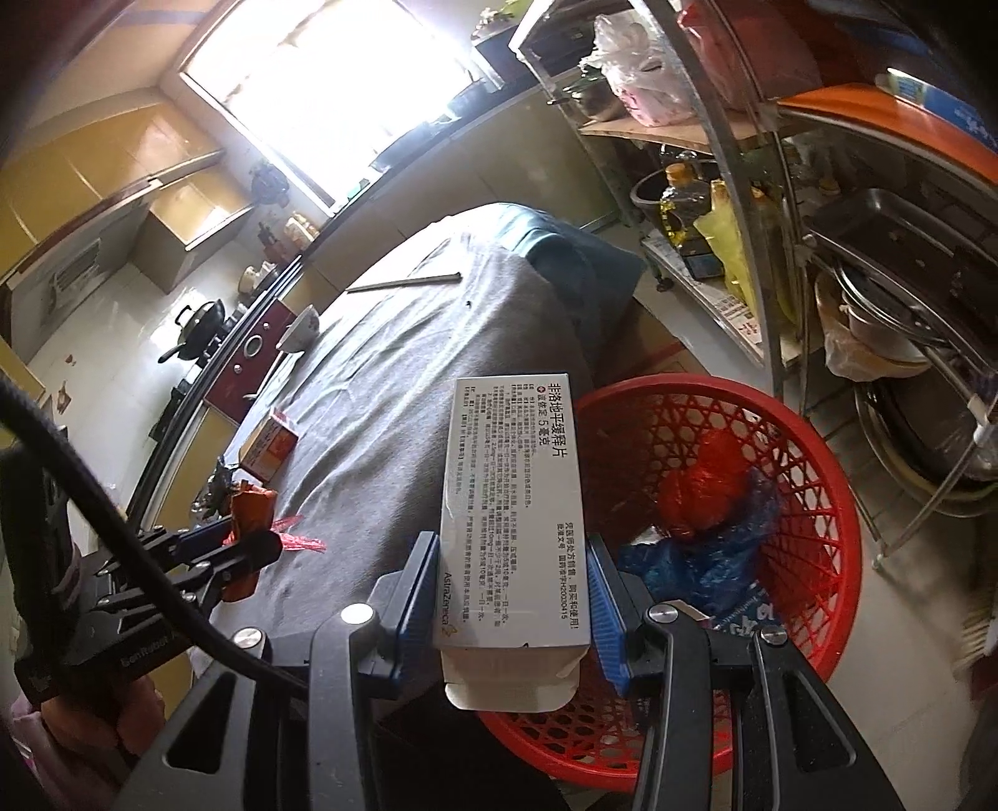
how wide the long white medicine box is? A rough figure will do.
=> about 42 mm
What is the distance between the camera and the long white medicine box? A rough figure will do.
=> about 120 mm
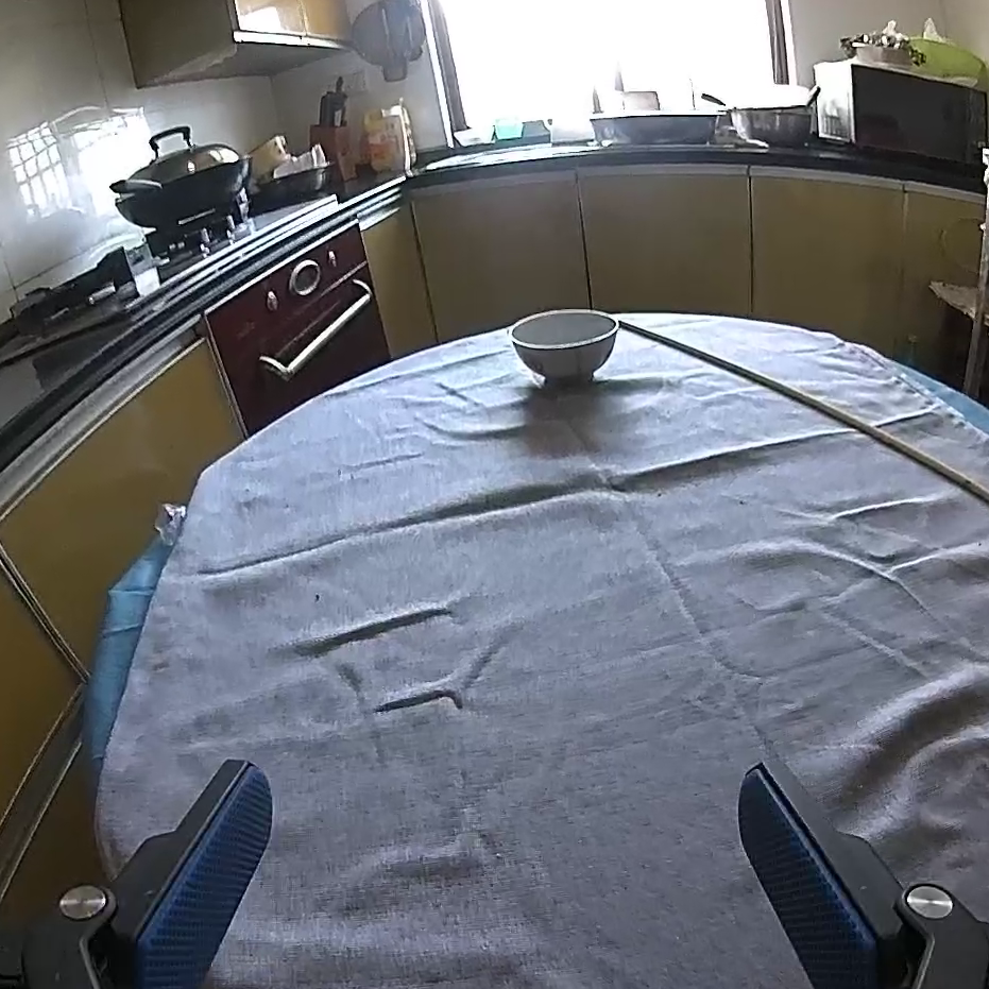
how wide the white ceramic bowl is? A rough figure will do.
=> about 101 mm
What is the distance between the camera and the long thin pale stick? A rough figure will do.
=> about 553 mm
